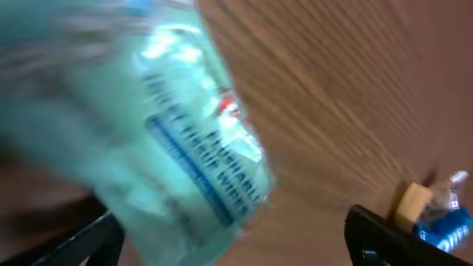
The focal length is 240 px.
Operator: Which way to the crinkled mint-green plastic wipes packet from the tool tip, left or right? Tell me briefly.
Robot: Should be left.
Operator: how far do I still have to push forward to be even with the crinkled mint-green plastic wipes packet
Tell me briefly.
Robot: Still 2.0 cm.
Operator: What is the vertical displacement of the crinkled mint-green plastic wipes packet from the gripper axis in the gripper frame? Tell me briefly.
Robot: Target offset 3.7 cm up.
